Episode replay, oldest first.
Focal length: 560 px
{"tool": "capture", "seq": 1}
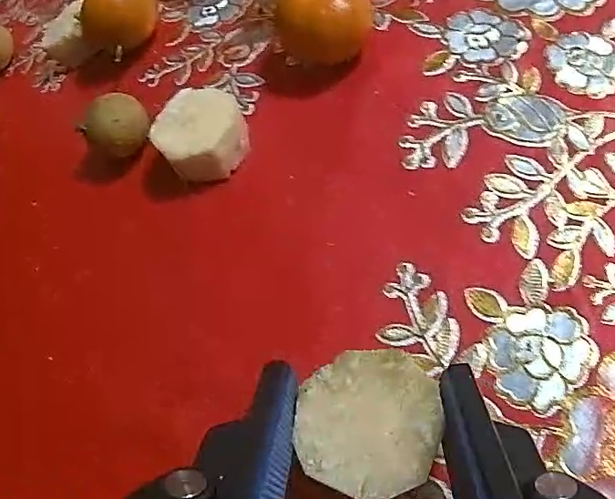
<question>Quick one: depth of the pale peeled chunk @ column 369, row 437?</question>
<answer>Around 0.111 meters</answer>
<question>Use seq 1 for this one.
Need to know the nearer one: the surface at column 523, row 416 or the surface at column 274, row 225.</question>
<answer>The surface at column 523, row 416</answer>
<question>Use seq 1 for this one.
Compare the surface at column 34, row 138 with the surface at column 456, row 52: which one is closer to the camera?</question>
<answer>The surface at column 456, row 52</answer>
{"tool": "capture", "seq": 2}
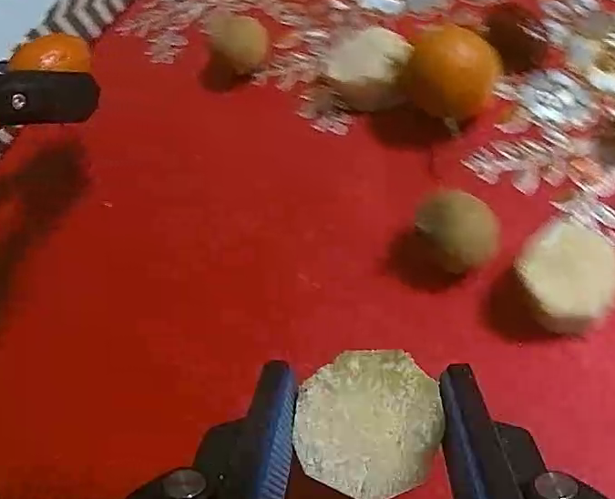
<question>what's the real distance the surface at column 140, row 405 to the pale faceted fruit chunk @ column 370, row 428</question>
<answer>Around 0.107 meters</answer>
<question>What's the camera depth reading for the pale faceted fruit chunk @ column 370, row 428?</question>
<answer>Around 0.111 meters</answer>
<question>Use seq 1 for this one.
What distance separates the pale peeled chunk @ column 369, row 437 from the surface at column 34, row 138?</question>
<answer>Around 0.195 meters</answer>
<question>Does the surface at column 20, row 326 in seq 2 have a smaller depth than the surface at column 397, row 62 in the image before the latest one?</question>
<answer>No</answer>
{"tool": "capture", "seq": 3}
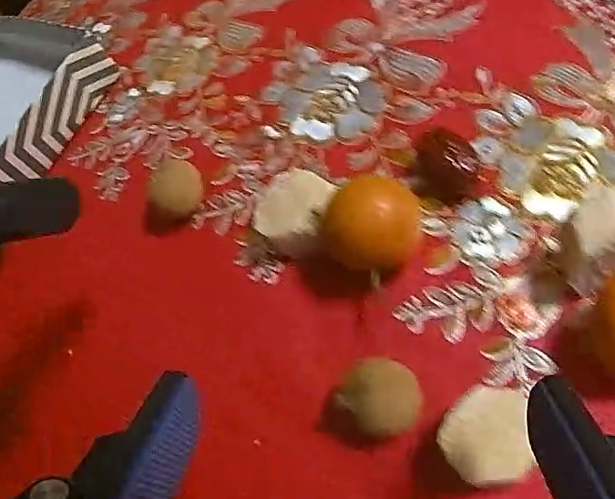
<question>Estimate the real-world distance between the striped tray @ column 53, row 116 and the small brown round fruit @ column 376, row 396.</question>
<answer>Around 0.240 meters</answer>
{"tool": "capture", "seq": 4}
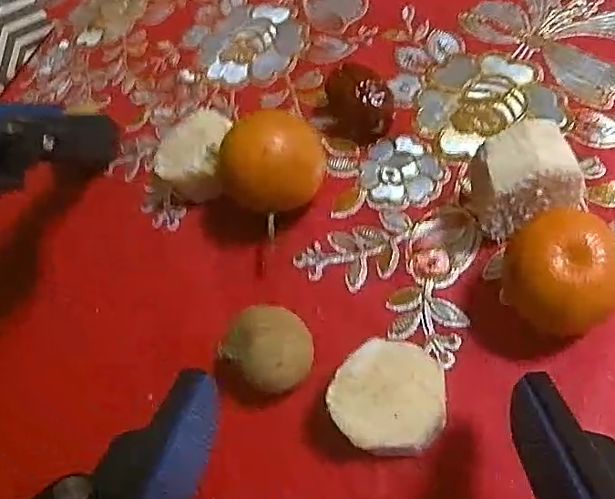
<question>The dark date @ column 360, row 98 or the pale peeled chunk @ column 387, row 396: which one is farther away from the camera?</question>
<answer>The dark date</answer>
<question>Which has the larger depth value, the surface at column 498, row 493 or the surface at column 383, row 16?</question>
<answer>The surface at column 383, row 16</answer>
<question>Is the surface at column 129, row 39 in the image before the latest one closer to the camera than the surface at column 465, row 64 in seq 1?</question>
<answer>No</answer>
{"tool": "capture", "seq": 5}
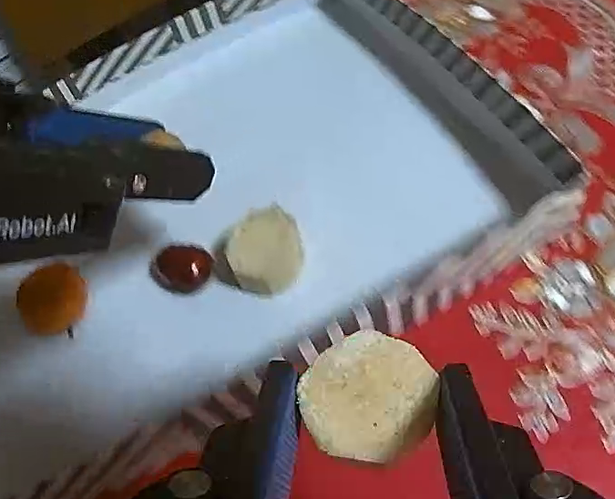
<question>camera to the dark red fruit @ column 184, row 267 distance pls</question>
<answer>Around 0.240 meters</answer>
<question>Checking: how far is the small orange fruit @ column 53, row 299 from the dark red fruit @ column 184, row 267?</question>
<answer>Around 0.063 meters</answer>
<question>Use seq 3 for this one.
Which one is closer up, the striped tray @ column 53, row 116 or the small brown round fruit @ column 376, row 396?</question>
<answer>The small brown round fruit</answer>
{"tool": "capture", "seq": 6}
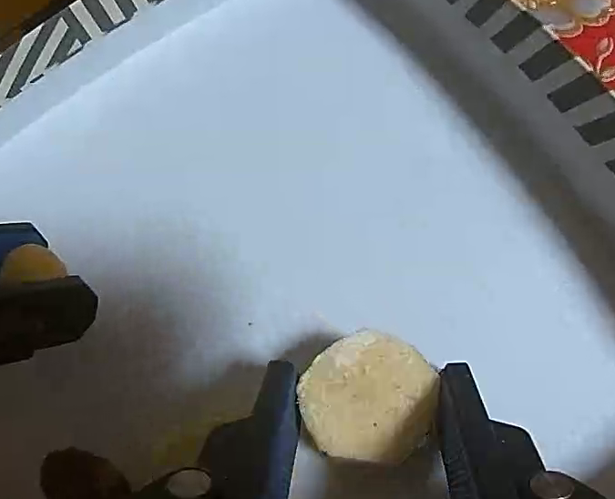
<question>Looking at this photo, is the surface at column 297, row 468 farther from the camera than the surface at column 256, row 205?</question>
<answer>No</answer>
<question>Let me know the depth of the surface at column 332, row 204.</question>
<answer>Around 0.157 meters</answer>
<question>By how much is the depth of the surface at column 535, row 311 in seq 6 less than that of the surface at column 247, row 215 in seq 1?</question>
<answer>0.044 meters</answer>
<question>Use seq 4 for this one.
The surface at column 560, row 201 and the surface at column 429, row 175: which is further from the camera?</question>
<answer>The surface at column 429, row 175</answer>
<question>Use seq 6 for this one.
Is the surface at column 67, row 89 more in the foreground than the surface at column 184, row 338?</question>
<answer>No</answer>
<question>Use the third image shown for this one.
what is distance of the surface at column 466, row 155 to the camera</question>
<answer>Around 0.192 meters</answer>
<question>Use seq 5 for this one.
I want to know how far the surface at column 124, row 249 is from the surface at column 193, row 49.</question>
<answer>Around 0.139 meters</answer>
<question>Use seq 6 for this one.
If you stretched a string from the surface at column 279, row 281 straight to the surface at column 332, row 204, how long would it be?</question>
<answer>Around 0.026 meters</answer>
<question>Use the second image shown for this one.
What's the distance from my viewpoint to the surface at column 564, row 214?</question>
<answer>Around 0.166 meters</answer>
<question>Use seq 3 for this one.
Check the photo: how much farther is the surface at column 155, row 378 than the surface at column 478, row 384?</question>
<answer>Around 0.046 meters</answer>
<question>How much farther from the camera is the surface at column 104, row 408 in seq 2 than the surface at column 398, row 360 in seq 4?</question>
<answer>0.053 meters</answer>
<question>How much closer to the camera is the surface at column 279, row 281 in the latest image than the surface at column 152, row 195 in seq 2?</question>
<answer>0.073 meters</answer>
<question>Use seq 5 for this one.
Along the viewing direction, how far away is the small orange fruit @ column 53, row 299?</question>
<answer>Around 0.234 meters</answer>
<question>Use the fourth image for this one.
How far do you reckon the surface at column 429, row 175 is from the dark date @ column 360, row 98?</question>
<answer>Around 0.034 meters</answer>
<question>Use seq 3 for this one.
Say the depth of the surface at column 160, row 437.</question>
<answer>Around 0.098 meters</answer>
